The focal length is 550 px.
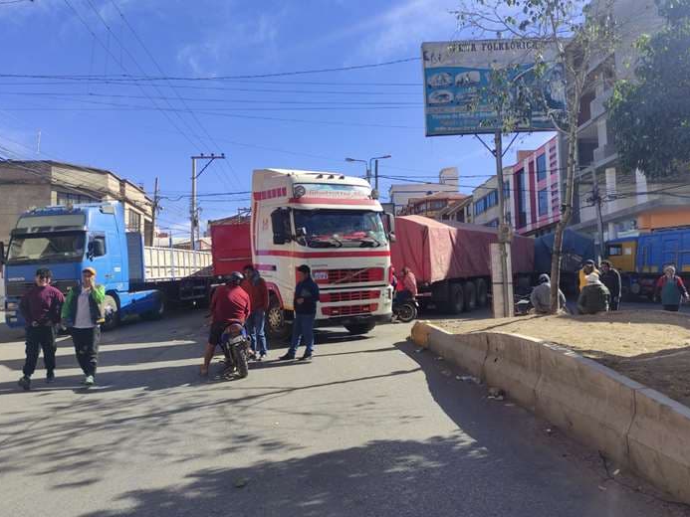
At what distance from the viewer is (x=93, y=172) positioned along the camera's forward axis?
119 ft

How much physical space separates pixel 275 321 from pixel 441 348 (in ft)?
12.8

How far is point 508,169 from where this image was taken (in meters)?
49.5

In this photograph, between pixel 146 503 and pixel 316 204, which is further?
pixel 316 204

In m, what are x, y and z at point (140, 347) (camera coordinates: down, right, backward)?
(1.97, -4.51, -12.03)

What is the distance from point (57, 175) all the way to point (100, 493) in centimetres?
3505

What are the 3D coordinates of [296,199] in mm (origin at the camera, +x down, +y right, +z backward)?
(-1212, -999, -11178)

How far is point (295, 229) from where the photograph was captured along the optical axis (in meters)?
10.9

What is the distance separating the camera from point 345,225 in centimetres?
1152

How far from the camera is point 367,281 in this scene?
11.4 metres

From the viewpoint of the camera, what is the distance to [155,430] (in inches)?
219

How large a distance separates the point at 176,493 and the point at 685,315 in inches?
386

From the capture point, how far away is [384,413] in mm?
6059

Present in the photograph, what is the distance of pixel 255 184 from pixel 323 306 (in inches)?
137

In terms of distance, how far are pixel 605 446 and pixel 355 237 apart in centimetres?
751

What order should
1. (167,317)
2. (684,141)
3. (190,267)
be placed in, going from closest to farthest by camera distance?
(684,141) → (167,317) → (190,267)

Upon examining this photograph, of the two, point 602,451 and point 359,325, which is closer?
point 602,451

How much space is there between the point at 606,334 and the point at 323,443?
501 cm

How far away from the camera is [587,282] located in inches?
430

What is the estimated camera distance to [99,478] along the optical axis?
4297 mm

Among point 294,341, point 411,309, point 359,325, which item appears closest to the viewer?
point 294,341

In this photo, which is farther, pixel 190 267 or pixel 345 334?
pixel 190 267

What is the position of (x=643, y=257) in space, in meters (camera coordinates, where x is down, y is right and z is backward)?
(-0.06, 12.74, -23.46)
